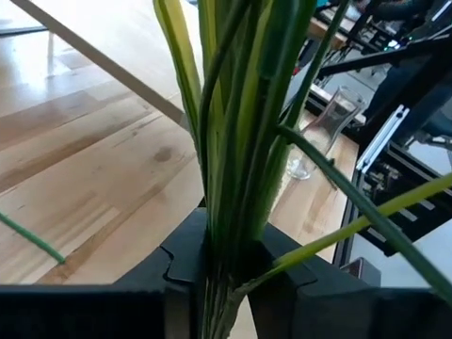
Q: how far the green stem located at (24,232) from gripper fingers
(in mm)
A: 223 millimetres
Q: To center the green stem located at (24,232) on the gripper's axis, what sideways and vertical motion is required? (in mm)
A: left 161 millimetres, down 82 millimetres
